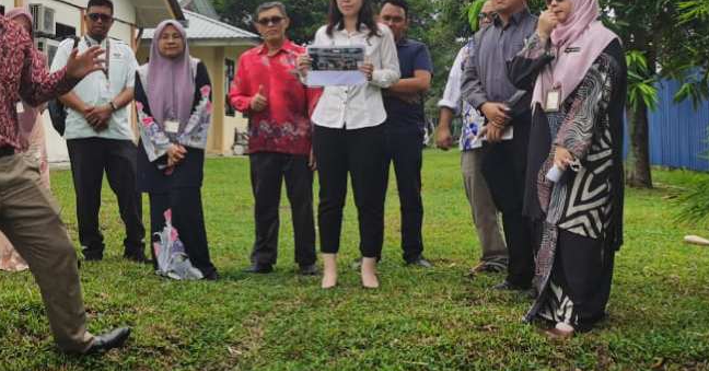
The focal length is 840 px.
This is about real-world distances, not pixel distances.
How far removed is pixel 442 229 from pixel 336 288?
133 inches

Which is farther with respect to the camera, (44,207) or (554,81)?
(554,81)

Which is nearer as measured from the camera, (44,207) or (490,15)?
(44,207)

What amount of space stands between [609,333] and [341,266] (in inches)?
94.1

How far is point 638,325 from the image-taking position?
4.26 meters

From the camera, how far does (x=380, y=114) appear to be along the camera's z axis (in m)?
5.03

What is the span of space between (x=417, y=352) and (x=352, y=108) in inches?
64.9

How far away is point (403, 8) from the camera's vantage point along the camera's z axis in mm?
6188

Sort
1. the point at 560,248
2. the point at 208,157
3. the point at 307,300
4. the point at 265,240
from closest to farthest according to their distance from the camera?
the point at 560,248 → the point at 307,300 → the point at 265,240 → the point at 208,157

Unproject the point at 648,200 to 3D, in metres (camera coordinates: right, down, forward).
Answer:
(3.88, 0.19, 11.59)

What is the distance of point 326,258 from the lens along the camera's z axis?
16.9ft

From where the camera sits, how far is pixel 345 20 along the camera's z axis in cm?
514

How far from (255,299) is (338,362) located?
3.75 ft

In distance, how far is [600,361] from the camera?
151 inches

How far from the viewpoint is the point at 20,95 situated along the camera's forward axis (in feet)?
11.6

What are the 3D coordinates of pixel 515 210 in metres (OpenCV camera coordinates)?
(0.93, 0.14, 5.01)

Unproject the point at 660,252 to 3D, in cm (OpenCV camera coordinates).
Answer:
(235, 51, 677)

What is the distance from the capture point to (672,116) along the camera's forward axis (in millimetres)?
19311

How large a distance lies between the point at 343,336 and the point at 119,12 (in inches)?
598

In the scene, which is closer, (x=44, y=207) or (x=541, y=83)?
(x=44, y=207)

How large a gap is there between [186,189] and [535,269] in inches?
89.0

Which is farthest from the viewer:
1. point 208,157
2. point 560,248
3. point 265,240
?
point 208,157

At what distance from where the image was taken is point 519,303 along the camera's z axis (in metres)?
4.70
